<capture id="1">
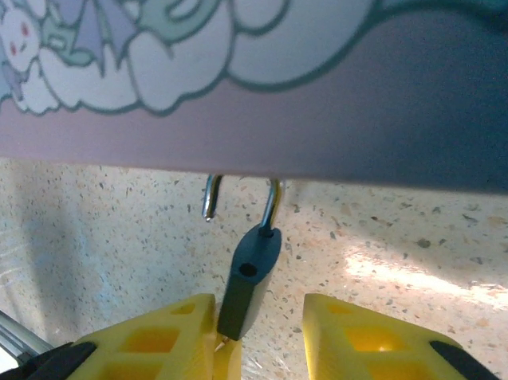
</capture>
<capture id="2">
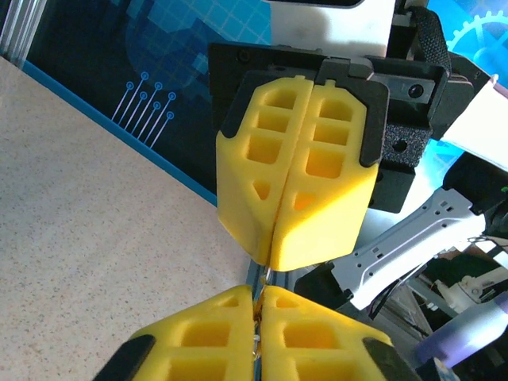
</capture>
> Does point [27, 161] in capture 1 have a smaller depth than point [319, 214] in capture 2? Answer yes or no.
no
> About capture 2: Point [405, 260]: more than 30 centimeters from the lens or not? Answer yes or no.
yes
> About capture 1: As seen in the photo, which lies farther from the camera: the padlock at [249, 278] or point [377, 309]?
point [377, 309]
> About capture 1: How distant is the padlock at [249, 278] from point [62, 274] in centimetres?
24.6 centimeters
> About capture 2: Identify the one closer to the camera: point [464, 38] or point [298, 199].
point [298, 199]
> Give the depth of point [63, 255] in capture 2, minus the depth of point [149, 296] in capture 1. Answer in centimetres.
17.6 centimeters
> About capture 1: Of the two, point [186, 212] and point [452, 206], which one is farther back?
point [186, 212]
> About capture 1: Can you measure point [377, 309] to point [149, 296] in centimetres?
14.3 centimeters
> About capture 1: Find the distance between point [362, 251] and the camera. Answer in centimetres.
11.4 centimeters
